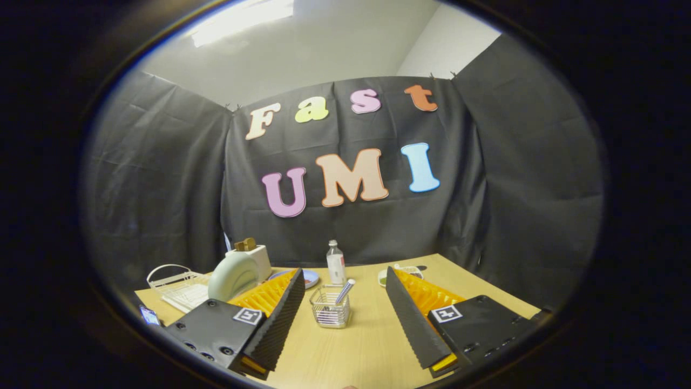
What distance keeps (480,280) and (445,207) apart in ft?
1.625

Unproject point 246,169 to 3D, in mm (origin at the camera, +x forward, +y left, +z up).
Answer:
(1071, 723, 260)

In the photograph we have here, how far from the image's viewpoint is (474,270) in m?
0.786

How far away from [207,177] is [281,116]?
2.483ft

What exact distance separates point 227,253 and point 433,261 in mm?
901

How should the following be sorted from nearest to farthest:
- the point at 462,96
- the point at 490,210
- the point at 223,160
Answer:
the point at 490,210
the point at 462,96
the point at 223,160

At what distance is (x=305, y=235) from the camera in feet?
3.293

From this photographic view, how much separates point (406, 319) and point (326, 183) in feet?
3.144

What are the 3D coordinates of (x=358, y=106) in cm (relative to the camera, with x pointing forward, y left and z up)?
(102.7, -5.6, 73.0)

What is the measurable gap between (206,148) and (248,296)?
1.459 meters

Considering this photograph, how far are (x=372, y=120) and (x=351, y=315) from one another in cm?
113.1

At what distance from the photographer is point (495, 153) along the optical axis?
73.6 cm

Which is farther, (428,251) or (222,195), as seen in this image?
(222,195)

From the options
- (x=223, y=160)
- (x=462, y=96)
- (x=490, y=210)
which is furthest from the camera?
(x=223, y=160)

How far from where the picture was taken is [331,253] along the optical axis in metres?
0.612

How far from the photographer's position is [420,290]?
99mm

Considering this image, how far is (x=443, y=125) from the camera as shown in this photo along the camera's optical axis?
0.910m

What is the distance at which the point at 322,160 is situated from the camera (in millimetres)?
1019

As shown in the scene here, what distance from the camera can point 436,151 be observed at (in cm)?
90.5

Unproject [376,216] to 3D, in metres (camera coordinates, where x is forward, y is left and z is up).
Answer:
(0.949, -0.142, -0.094)

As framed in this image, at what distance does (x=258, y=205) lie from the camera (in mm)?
1044

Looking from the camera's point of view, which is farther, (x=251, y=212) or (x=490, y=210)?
(x=251, y=212)
